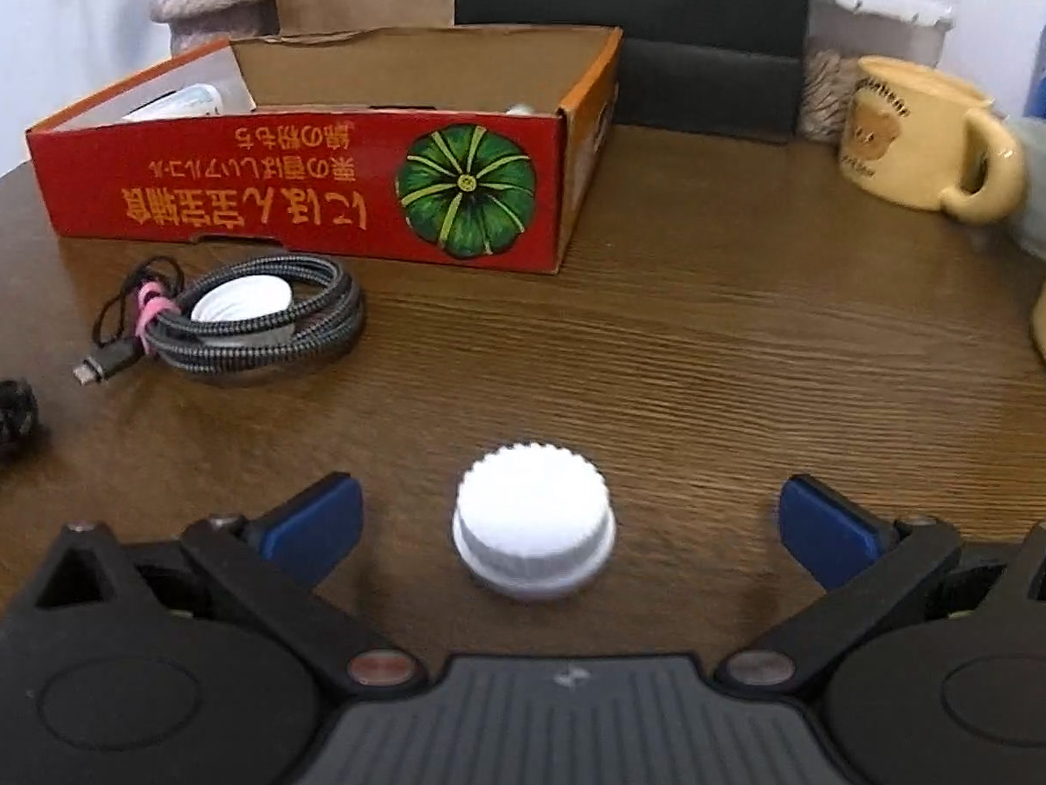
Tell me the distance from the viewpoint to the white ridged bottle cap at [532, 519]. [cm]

15 cm

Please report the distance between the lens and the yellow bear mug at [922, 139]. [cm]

34 cm

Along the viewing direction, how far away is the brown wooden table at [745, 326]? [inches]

10 in

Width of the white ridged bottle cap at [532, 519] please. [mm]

40 mm

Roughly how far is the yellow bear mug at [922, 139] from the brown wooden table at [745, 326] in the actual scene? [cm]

20 cm

